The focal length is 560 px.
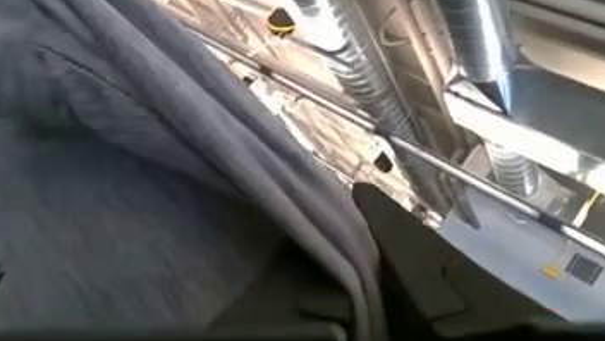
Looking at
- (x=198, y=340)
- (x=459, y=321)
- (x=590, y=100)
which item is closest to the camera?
(x=198, y=340)

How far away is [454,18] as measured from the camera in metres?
2.562

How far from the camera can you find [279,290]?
66mm

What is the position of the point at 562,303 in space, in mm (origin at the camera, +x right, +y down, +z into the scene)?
(1818, 923, 4054)

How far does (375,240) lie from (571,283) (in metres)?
4.483

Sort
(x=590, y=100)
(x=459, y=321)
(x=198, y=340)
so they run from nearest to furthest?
(x=198, y=340)
(x=459, y=321)
(x=590, y=100)

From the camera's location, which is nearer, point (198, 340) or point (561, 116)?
point (198, 340)

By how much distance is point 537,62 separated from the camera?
347.8 cm

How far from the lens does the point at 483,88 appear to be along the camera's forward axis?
315.3cm

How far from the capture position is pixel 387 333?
0.077 m

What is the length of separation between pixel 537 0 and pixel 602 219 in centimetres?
206.6

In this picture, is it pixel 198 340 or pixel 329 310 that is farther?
pixel 329 310

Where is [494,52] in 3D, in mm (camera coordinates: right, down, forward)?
(970, -599, 2823)

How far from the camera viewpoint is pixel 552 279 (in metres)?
4.131

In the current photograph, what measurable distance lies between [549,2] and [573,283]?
2225 millimetres

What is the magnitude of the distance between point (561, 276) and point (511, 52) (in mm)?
1939

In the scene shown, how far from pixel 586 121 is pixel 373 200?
11.212 feet

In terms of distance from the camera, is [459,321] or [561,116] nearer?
[459,321]

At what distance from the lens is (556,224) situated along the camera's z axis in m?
3.701

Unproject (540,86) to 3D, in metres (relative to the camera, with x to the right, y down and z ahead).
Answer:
(1.406, -0.497, 3.316)

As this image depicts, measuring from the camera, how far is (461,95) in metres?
3.374

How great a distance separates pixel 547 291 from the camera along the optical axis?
4.121 m

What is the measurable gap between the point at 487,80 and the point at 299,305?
3.168 metres
